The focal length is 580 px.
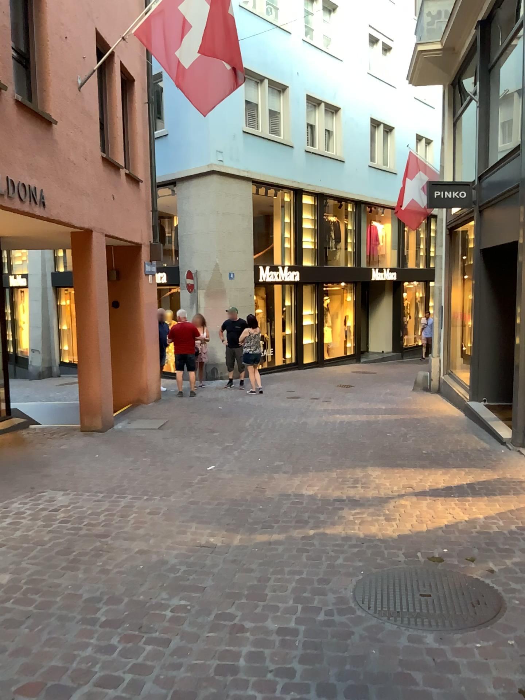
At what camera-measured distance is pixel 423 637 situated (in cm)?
246

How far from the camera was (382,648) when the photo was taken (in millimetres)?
2381

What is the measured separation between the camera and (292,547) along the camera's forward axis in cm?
354

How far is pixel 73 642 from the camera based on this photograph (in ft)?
7.97

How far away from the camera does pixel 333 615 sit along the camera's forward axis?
268 centimetres

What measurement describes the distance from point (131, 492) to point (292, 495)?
1286 millimetres

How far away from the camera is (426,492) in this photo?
461cm

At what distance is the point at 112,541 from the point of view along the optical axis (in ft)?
11.7

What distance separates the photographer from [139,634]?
250cm

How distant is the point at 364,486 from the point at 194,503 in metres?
1.41

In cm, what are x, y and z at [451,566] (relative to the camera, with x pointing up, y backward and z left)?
(-122, -319, -104)

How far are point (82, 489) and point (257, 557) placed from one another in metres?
1.93

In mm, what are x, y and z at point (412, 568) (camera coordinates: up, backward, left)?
(-1234, -3184, -826)

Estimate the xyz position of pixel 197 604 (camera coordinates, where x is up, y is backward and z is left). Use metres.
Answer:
(-1.25, -2.78, 0.31)

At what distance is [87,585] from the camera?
2.96 metres
